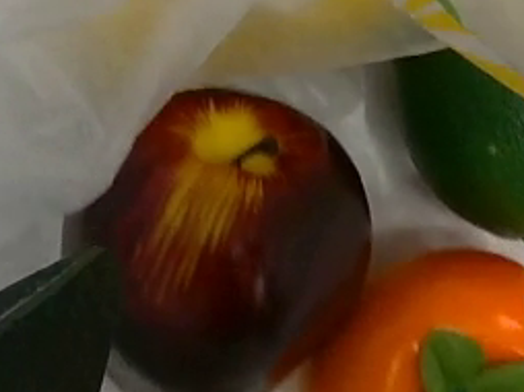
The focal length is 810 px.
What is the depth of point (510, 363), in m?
0.226
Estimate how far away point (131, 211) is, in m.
0.170
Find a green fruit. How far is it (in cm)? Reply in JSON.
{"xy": [506, 147], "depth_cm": 21.4}
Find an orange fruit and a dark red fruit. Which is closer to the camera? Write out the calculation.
Orange fruit: pixel (434, 389), depth ≈ 21.9 cm
Dark red fruit: pixel (233, 246), depth ≈ 16.9 cm
Depths: 16.9 < 21.9
Closer: dark red fruit
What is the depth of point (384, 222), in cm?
26.2
